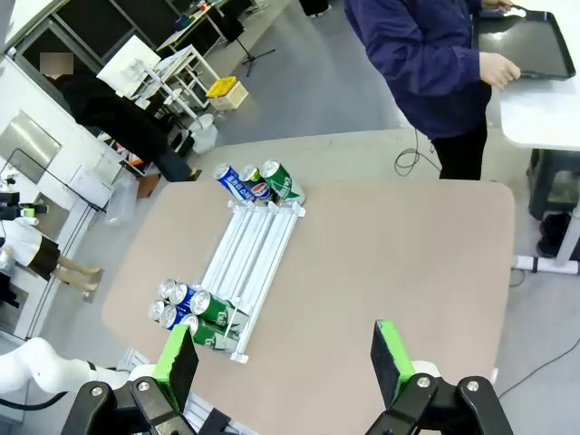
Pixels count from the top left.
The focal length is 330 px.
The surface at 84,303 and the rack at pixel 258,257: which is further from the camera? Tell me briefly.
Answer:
Looks like the surface at 84,303.
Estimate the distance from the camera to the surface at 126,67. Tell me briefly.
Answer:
Roughly 2.61 m.
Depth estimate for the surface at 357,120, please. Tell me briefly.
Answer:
I'd estimate 2.26 m.
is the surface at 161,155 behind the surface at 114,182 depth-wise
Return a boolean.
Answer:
False
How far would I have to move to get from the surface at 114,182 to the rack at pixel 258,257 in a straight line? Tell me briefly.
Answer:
Approximately 3.99 m.
